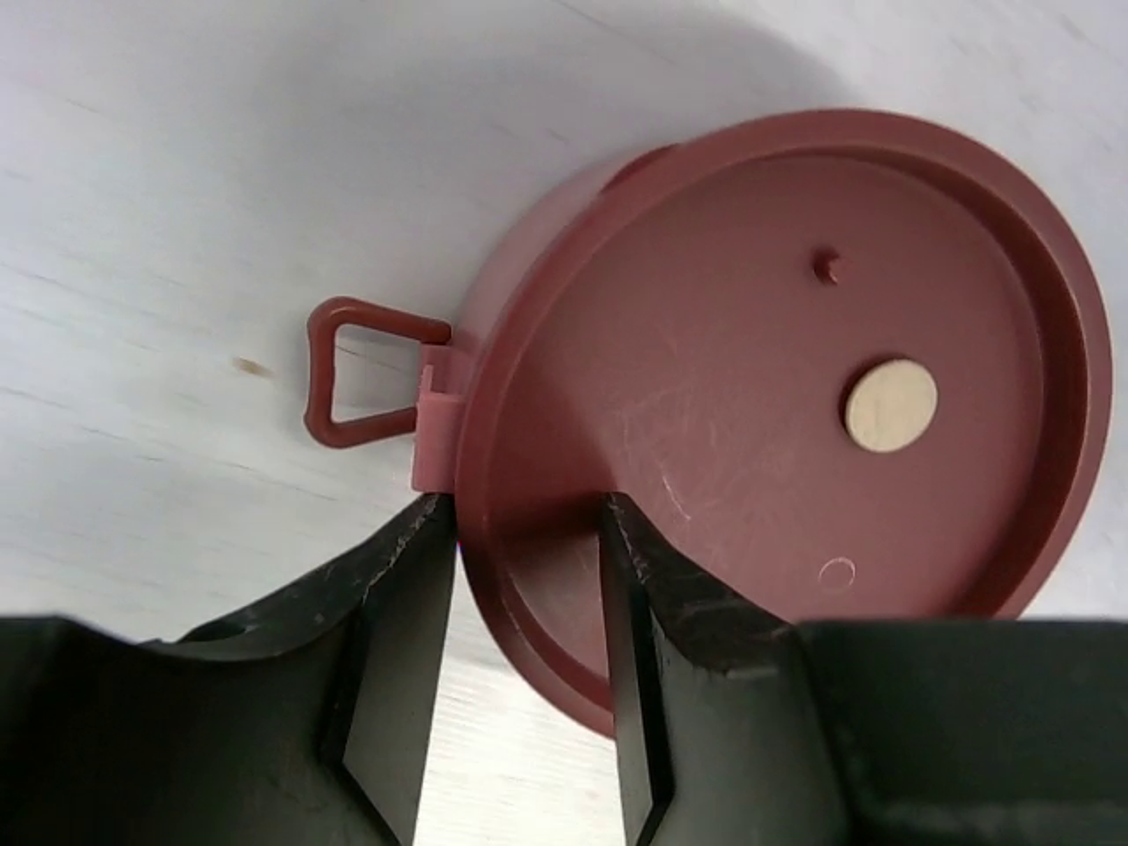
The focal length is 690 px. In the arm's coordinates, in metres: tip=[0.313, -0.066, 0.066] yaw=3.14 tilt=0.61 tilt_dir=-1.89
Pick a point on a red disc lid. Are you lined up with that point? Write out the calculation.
Red disc lid: pixel (691, 356)
Going straight down, the gripper lands at: (525, 507)
Gap right in the image ≈ 0.035 m
Gap up in the image ≈ 0.032 m
Image right, in the arm's axes = (cos(yaw), sin(yaw)) = (cos(3.14), sin(3.14)) = (-1.000, 0.002)
Image up, in the arm's axes = (-sin(yaw), cos(yaw)) = (-0.002, -1.000)
Move = gap right × image right + gap up × image up = 0.035 × (-1.000, 0.002) + 0.032 × (-0.002, -1.000) = (-0.035, -0.032) m
New position = tip + move = (0.313, -0.066) + (-0.035, -0.032) = (0.278, -0.098) m
Length of the move = √((-0.035)² + (-0.032)²) = 0.047 m
Lined up (within 0.02 m)? 0.047 ≥ 0.02, so no
